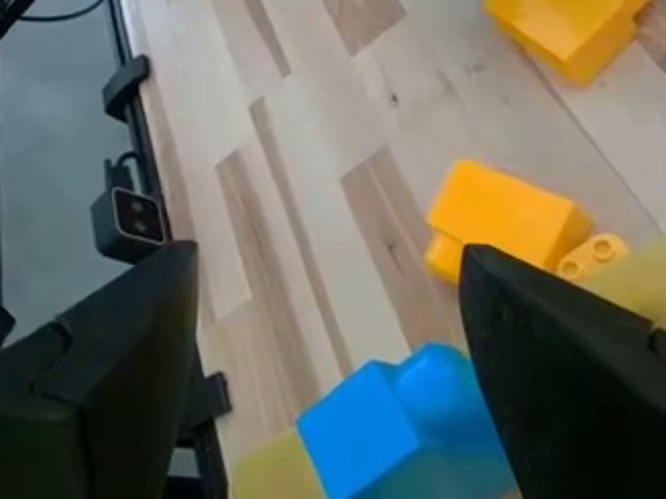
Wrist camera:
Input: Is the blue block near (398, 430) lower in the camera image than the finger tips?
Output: Yes
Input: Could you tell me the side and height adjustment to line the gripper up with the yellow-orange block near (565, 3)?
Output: Right: 13.5 centimeters, then up: 1.2 centimeters
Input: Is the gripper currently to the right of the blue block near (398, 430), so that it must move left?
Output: No
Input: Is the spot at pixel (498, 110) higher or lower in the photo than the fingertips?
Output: Higher
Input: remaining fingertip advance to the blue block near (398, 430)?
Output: 6.6 centimeters
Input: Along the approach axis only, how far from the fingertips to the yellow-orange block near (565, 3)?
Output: 23.9 centimeters
